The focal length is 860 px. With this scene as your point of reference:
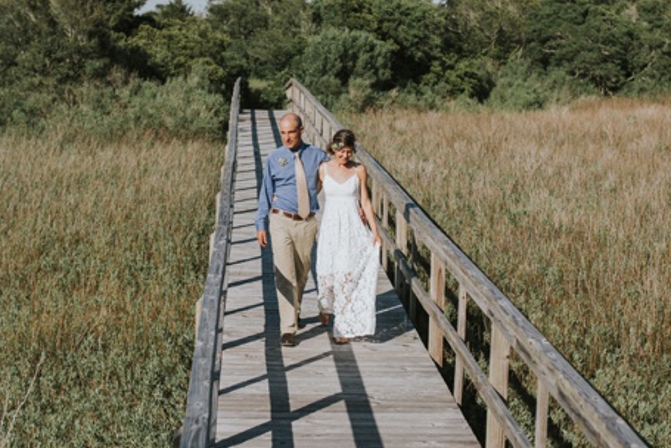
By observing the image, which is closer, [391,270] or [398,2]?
[391,270]

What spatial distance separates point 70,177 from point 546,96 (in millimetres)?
19331

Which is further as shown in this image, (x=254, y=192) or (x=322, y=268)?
(x=254, y=192)

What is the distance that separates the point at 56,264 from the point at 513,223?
221 inches

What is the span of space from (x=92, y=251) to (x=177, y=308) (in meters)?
2.61

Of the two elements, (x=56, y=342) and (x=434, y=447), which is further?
(x=56, y=342)

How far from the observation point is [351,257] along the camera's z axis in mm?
6328

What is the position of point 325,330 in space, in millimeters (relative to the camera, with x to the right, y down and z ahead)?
(-86, 842, 6873)

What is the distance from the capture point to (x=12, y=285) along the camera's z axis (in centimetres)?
969

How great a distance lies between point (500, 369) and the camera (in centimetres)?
485

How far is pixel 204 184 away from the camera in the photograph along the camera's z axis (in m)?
14.8

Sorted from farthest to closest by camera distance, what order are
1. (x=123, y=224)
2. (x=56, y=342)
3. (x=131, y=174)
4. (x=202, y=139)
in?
(x=202, y=139), (x=131, y=174), (x=123, y=224), (x=56, y=342)

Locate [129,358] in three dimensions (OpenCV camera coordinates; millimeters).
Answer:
(-1795, 1166, 7493)

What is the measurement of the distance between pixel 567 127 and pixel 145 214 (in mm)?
12338

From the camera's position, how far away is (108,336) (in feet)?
26.4

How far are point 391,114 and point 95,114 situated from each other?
8.37m

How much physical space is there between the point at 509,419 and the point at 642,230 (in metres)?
6.80

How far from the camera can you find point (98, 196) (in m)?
13.3

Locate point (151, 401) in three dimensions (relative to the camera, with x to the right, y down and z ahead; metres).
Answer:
(-1.41, 1.35, 6.60)

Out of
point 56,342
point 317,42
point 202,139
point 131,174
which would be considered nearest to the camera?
point 56,342

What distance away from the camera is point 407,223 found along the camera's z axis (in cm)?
726

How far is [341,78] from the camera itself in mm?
29036

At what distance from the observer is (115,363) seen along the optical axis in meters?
7.39
